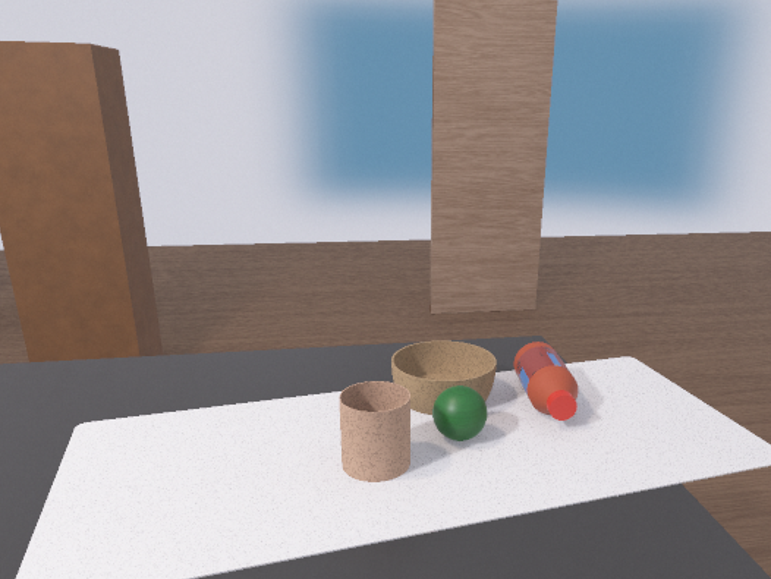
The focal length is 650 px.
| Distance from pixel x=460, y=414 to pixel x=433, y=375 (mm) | 175 mm |
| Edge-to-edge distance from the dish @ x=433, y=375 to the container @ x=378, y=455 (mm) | 71 mm |
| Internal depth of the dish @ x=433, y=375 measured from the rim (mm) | 41 mm |
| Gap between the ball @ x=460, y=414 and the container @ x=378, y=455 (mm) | 36 mm |
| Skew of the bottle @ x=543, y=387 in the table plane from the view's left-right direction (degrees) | 89° |
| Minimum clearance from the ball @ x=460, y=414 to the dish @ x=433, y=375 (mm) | 11 mm |
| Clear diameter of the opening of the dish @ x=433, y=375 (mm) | 118 mm |
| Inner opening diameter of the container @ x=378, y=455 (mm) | 64 mm |
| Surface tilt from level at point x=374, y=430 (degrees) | 90° |
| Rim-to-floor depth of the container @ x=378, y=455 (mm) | 70 mm |
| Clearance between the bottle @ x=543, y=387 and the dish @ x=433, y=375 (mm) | 30 mm |
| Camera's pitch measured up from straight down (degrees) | 73° |
